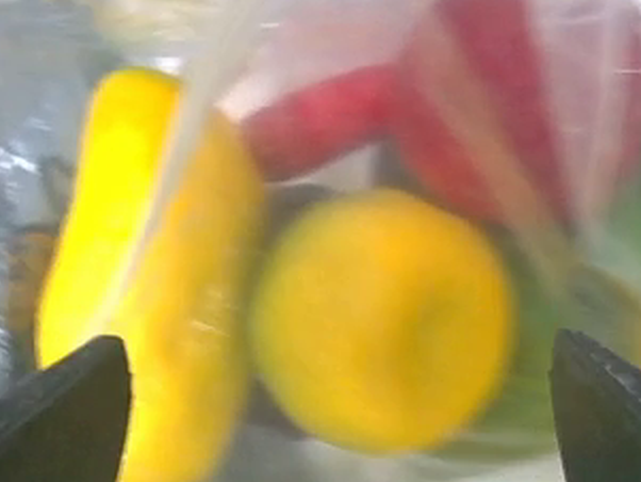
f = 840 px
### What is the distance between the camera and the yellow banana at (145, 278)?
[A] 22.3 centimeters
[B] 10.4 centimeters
A

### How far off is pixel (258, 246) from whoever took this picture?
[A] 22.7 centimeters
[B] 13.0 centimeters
A

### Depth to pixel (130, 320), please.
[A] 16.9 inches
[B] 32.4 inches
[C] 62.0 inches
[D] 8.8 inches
D

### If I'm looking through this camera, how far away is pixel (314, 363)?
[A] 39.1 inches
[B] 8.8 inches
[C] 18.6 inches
B

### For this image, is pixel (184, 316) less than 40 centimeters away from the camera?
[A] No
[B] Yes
B

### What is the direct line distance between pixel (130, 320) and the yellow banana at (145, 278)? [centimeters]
1.2 centimeters

